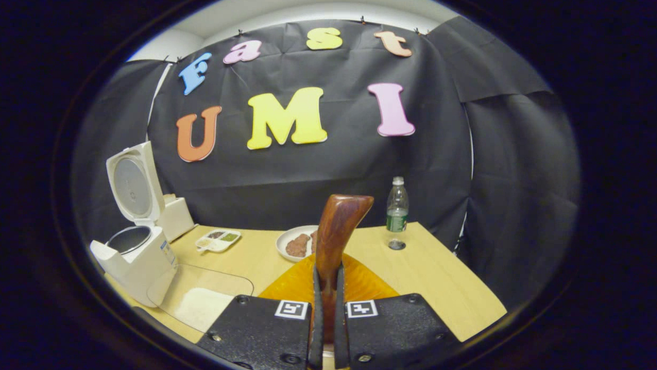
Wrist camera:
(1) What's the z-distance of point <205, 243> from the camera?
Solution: 0.465 metres
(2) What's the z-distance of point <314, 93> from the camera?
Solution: 0.663 metres
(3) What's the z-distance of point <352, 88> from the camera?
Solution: 0.647 metres
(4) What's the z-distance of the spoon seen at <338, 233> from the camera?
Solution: 0.099 metres
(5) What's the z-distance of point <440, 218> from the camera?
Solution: 0.734 metres
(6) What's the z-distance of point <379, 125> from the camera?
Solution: 0.662 metres
